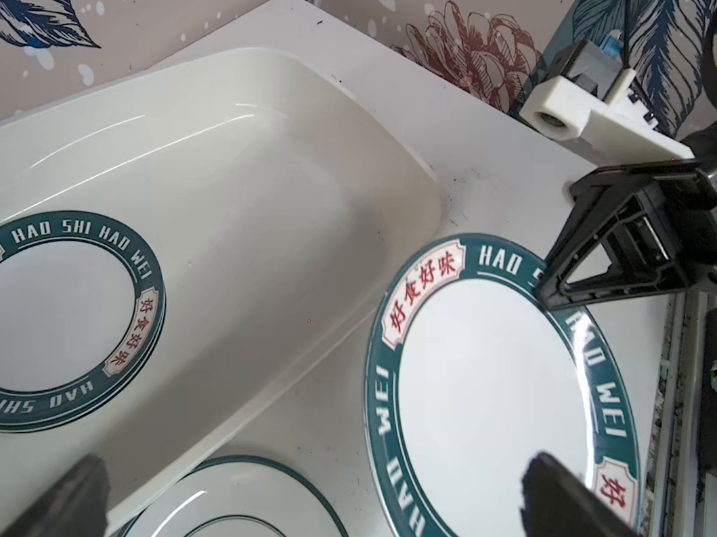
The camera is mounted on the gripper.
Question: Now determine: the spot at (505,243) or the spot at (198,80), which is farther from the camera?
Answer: I'd go with the spot at (198,80).

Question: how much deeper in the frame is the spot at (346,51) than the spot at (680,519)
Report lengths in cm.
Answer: The gap is 24.7 cm.

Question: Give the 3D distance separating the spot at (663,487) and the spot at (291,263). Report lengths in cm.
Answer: Approximately 40.1 cm.

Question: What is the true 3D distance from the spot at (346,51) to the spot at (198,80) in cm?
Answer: Best guess: 29.9 cm.

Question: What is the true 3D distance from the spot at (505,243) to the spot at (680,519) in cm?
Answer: Around 33.8 cm, point to point.

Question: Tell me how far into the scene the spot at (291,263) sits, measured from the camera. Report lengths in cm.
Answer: Looks like 47.7 cm.

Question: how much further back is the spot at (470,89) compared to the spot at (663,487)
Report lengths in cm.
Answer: Close to 31.3 cm.

